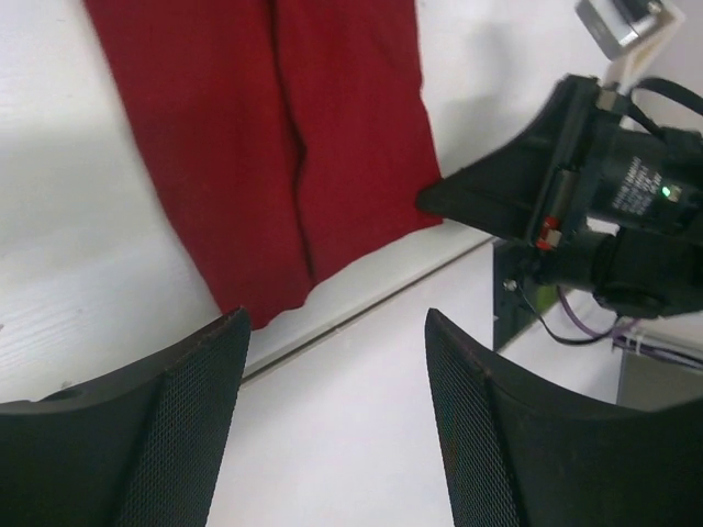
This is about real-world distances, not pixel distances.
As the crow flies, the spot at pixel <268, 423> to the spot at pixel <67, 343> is 12.6 cm.
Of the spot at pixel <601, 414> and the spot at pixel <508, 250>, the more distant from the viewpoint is the spot at pixel <508, 250>.
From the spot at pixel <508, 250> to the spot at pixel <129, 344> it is 33.1 cm.
